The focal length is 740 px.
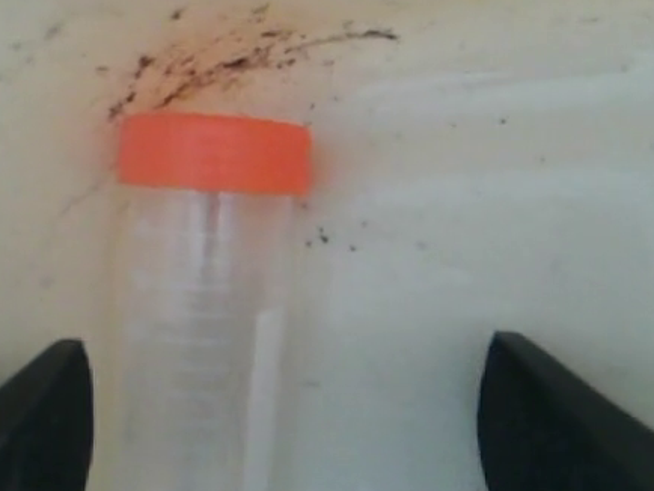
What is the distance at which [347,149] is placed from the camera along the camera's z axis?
13.7cm

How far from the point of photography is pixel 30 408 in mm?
94

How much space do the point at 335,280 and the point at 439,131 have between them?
33mm

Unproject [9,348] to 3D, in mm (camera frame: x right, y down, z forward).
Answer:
(-51, 17, 120)

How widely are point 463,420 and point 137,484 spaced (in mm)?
59

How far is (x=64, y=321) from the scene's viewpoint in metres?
0.13

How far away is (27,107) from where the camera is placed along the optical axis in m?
0.11

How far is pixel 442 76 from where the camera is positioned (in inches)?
5.15

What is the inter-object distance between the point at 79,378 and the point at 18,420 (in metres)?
0.02

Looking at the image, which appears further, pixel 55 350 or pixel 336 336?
pixel 336 336

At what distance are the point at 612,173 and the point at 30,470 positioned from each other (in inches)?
3.83

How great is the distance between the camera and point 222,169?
119mm

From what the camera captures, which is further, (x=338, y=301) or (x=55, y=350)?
(x=338, y=301)

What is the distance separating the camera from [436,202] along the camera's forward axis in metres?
0.13

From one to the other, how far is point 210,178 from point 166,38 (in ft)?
0.08

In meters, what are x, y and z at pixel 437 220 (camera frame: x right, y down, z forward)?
(0.019, -0.004, 0.132)

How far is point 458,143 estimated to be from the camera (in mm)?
130

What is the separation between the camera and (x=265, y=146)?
0.12m

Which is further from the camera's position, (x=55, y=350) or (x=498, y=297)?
(x=498, y=297)

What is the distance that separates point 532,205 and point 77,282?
0.08 meters

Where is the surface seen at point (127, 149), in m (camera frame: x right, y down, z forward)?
(-0.034, -0.016, 0.124)
